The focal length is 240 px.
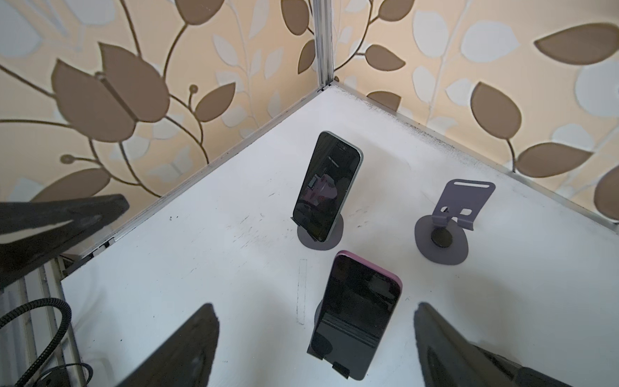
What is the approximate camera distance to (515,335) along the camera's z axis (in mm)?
321

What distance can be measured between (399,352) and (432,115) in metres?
0.45

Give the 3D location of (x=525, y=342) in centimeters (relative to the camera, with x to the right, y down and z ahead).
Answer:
(28.7, 18.5, 31.6)

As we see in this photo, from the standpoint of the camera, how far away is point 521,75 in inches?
14.38

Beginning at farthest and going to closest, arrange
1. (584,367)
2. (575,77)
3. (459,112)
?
(459,112) > (575,77) > (584,367)

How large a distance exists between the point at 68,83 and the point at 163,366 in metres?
0.47

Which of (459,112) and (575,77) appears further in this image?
(459,112)

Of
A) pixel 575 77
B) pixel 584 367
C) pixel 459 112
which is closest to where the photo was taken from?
pixel 584 367

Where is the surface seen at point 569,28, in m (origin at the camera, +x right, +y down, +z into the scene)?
(0.351, -0.209, 0.297)

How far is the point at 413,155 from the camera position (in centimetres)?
49.6

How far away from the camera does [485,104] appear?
432 millimetres

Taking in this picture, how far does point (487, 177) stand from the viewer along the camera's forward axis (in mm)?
448

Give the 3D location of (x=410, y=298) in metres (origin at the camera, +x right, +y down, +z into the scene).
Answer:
(0.153, 0.146, 0.358)

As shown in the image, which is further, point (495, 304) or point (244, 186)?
point (244, 186)

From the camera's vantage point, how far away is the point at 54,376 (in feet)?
1.15

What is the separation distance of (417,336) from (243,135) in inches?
23.96

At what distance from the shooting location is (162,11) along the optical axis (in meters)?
0.37

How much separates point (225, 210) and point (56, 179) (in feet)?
0.90

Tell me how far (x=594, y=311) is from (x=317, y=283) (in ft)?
1.27

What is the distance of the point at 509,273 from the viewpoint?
0.36 meters

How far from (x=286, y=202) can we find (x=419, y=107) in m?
0.37

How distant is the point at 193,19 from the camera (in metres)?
0.41

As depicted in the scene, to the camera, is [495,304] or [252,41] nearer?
[495,304]
